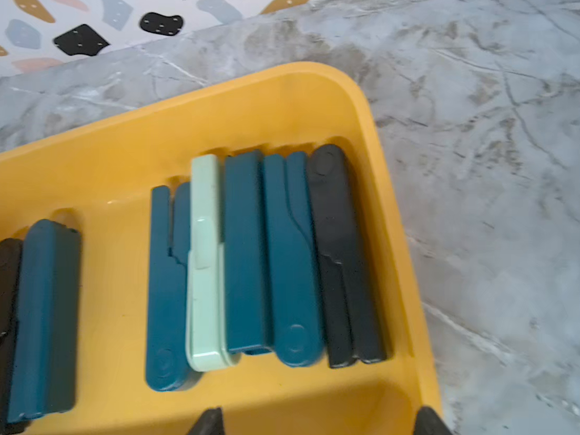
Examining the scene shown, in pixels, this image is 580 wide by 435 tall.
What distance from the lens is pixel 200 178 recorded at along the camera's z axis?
0.870 ft

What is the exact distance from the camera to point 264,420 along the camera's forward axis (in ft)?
0.761

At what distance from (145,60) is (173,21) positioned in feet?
0.169

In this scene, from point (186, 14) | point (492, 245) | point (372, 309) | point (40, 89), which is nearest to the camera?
point (372, 309)

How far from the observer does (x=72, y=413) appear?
27.2cm

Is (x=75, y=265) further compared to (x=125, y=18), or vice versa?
(x=125, y=18)

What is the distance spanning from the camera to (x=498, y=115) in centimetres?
25.8

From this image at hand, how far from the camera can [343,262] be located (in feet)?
0.727

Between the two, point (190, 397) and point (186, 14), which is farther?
point (186, 14)

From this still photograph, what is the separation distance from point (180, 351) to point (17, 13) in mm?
391

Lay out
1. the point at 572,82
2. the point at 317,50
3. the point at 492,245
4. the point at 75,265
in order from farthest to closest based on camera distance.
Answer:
the point at 317,50, the point at 75,265, the point at 572,82, the point at 492,245

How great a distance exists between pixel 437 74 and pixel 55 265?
33.8 centimetres

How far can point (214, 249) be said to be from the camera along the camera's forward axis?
9.63 inches

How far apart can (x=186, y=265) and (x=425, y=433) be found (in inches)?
7.97

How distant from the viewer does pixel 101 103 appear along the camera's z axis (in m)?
0.391

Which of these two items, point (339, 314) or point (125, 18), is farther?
point (125, 18)

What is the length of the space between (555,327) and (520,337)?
21mm

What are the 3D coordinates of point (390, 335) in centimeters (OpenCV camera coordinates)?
(6.3, 6.7, 21.0)

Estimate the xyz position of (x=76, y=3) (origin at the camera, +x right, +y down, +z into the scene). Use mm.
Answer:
(-217, -205, 389)

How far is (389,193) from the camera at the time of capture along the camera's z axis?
186mm

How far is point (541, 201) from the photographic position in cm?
22.8

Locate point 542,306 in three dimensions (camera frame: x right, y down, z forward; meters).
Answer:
(0.160, 0.052, 0.208)

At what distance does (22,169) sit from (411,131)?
306 millimetres
